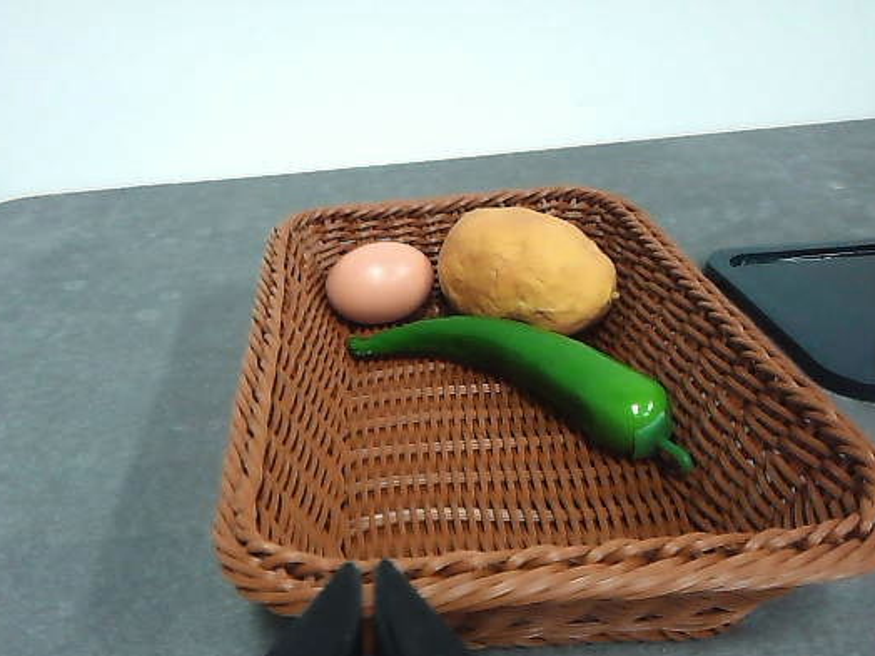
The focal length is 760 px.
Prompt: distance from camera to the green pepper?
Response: 326 mm

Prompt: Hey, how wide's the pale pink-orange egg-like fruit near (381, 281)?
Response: 57 mm

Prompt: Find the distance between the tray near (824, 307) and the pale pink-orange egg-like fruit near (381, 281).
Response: 246 mm

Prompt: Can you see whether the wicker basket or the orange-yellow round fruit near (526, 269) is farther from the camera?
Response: the orange-yellow round fruit

